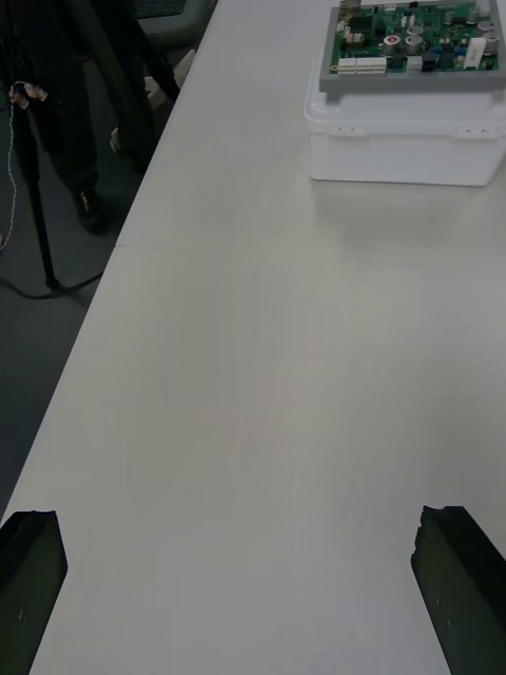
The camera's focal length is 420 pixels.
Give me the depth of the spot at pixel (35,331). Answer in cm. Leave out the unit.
137.4

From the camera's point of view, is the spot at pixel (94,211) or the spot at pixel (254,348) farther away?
spot at pixel (94,211)

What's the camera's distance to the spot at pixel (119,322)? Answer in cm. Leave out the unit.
52.1

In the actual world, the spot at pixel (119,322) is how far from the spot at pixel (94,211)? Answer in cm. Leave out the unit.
120.4

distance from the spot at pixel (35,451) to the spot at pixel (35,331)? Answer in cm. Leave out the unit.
104.8

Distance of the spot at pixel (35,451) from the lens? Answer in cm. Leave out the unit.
45.3

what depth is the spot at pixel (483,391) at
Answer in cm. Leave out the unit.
42.4

